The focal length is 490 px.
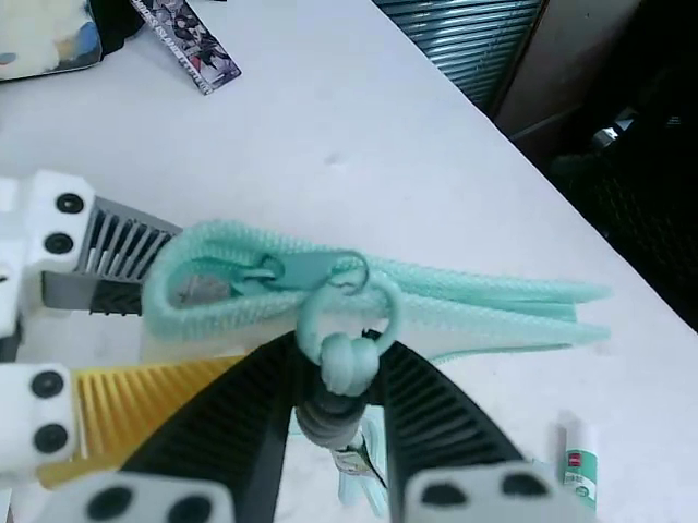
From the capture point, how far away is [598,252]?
484 mm

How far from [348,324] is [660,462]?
363 mm

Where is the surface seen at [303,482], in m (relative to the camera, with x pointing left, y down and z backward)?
(0.036, 0.144, -0.321)

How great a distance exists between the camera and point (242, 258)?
0.133 meters

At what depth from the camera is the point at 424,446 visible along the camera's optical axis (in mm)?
92

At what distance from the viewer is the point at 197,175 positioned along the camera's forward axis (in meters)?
0.405

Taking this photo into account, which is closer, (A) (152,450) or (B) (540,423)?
(A) (152,450)

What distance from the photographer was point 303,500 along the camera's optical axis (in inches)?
12.40

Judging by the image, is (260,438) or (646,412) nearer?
(260,438)

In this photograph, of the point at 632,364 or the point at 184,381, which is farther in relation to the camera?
the point at 632,364

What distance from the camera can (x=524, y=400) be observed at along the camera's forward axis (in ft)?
1.230

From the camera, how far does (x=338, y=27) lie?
57.6cm

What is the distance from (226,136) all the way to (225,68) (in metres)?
0.086

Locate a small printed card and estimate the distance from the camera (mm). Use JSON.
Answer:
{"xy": [187, 45], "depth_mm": 459}

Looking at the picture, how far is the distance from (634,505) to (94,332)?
399 millimetres

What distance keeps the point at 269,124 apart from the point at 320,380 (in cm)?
37.9

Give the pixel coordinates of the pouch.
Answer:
[436, 300]

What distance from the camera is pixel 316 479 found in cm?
32.4

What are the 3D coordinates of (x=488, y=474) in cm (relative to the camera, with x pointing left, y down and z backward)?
(-2.1, 3.5, -8.0)
